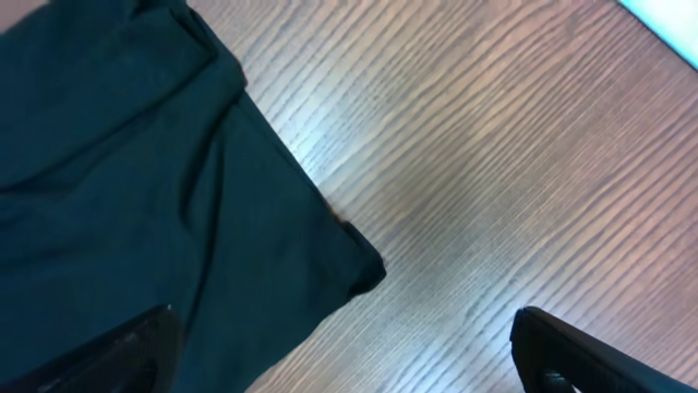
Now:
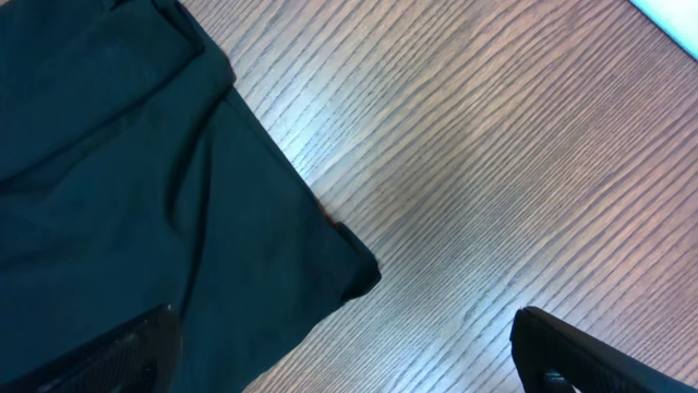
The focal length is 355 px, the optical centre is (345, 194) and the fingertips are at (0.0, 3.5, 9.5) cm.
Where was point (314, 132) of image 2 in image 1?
[322, 135]
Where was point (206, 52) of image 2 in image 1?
[219, 59]
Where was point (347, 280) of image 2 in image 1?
[353, 277]
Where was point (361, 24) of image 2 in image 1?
[368, 31]
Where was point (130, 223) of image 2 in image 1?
[145, 222]
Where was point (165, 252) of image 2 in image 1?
[178, 250]
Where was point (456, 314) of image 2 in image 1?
[459, 311]
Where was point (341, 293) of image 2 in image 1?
[347, 290]
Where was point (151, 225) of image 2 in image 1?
[165, 224]
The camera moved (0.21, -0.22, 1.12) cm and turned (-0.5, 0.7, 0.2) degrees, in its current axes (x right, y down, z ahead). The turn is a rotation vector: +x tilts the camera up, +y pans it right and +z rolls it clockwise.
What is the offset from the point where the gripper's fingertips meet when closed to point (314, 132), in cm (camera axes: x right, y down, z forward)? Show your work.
Same point in image 1: (322, 135)
Lens distortion: small
Without the rotation = (322, 135) rotated by (0.5, -0.7, -0.2) degrees = (317, 132)
Disparity in x = 317 - 314 = 3 px, too small to triangulate
Estimated depth ≈ 28.1 cm
Right of the camera = (x - centre x) × depth / focal length = (314 - 345) × 28.1 / 355 = -2.5 cm
Down from the camera = (y - centre y) × depth / focal length = (132 - 194) × 28.1 / 355 = -4.9 cm
From the fingertips = (right, down, depth) - fingertips = (-2.5, -4.9, 28.1) - (0.0, 3.5, 9.5) = (-2.5, -8.4, 18.6) cm
Would the fingertips close on that exact spot? no
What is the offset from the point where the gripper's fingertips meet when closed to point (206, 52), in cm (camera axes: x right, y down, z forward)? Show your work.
Same point in image 1: (219, 59)
Lens distortion: small
Without the rotation = (219, 59) rotated by (0.5, -0.7, -0.2) degrees = (213, 55)
Disparity in x = 213 - 206 = 7 px, too small to triangulate
Estimated depth ≈ 27.6 cm
Right of the camera = (x - centre x) × depth / focal length = (206 - 345) × 27.6 / 355 = -10.8 cm
Down from the camera = (y - centre y) × depth / focal length = (52 - 194) × 27.6 / 355 = -11.0 cm
From the fingertips = (right, down, depth) - fingertips = (-10.8, -11.0, 27.6) - (0.0, 3.5, 9.5) = (-10.8, -14.5, 18.1) cm
Would the fingertips close on that exact spot? no
